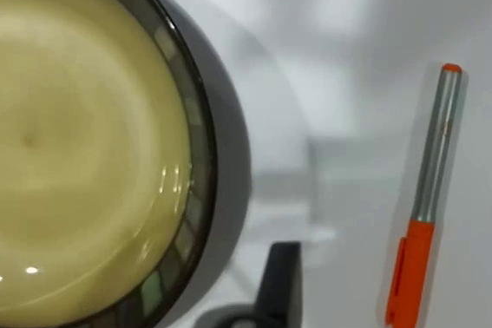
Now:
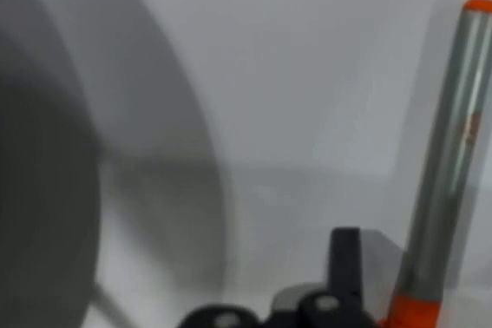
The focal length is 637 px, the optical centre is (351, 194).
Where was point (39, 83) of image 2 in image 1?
[222, 109]
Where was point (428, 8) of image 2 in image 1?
[423, 67]
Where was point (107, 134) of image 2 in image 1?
[255, 136]
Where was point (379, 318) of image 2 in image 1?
[400, 237]
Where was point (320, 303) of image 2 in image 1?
on the gripper
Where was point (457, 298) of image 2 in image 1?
[444, 226]
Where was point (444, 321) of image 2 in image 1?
[437, 239]
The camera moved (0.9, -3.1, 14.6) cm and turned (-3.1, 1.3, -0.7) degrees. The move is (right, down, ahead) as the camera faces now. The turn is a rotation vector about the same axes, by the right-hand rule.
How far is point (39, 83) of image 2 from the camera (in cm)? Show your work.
Same point in image 1: (222, 109)
Lens distortion: small
Without the rotation = (222, 109) rotated by (3.1, -1.3, 0.7) degrees = (207, 71)
Shift in x = 207 - 39 = 168 px
Pixels from centre = 207 - 351 = -144 px
Depth = (focal length * move right - pixels from centre * move ahead) / shift = (637 * 0.9 - (-144) * 14.6) / 168 = (573.3 - (-2102.4)) / 168 = 2675.7 / 168 = 15.9 cm
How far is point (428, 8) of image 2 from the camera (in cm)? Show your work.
Same point in image 1: (423, 67)
Lens distortion: small
Without the rotation = (423, 67) rotated by (3.1, -1.3, 0.7) degrees = (411, 32)
Shift in y = 32 - 8 = 24 px
Pixels from centre = 32 - 194 = -162 px
Depth = (focal length * move down - pixels from centre * move ahead) / shift = (637 * (-3.1) - (-162) * 14.6) / 24 = (-1974.7 - (-2365.2)) / 24 = 390.5 / 24 = 16.3 cm
